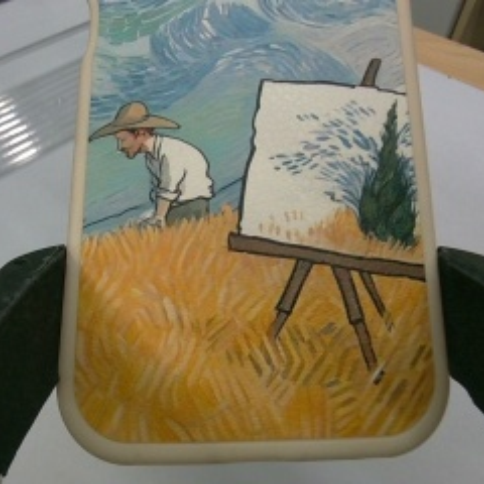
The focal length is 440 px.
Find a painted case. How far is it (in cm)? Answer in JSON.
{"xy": [251, 349], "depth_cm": 8.1}
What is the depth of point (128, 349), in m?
0.08
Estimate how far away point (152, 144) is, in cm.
8.8
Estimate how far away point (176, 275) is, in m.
0.08
